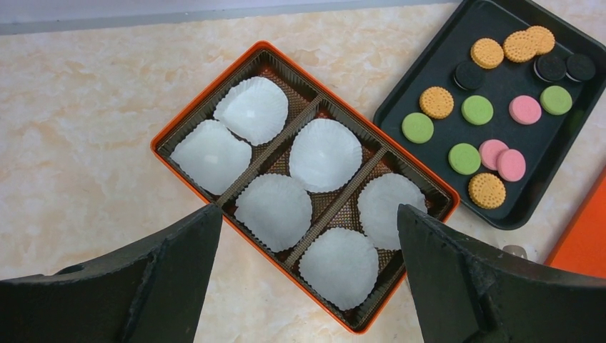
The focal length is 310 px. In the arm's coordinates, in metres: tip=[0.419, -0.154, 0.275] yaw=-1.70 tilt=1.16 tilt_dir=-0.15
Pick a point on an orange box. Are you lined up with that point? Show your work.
Orange box: pixel (314, 103)
Going straight down, the gripper lands at: (297, 242)
Gap right in the image ≈ 0.019 m
Gap up in the image ≈ 0.173 m
Image right, in the arm's axes = (cos(yaw), sin(yaw)) = (cos(-1.70), sin(-1.70)) = (-0.129, -0.992)
Image up, in the arm's axes = (-sin(yaw), cos(yaw)) = (0.992, -0.129)
Move = gap right × image right + gap up × image up = 0.019 × (-0.129, -0.992) + 0.173 × (0.992, -0.129) = (0.169, -0.041) m
Goal = tip + move = (0.419, -0.154) + (0.169, -0.041) = (0.588, -0.195) m
Length of the move = √(0.169² + (-0.041)²) = 0.174 m
Lined up (within 0.02 m)? 0.174 ≥ 0.02, so no
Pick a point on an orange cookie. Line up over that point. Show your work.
Orange cookie: pixel (436, 101)
Going straight down, the gripper lands at: (297, 242)
Gap right in the image ≈ 0.197 m
Gap up in the image ≈ 0.200 m
Image right, in the arm's axes = (cos(yaw), sin(yaw)) = (cos(-1.70), sin(-1.70)) = (-0.129, -0.992)
Image up, in the arm's axes = (-sin(yaw), cos(yaw)) = (0.992, -0.129)
Move = gap right × image right + gap up × image up = 0.197 × (-0.129, -0.992) + 0.200 × (0.992, -0.129) = (0.173, -0.221) m
Goal = tip + move = (0.419, -0.154) + (0.173, -0.221) = (0.592, -0.375) m
Length of the move = √(0.173² + (-0.221)²) = 0.281 m
Already lined up (within 0.02 m)? 0.281 ≥ 0.02, so no
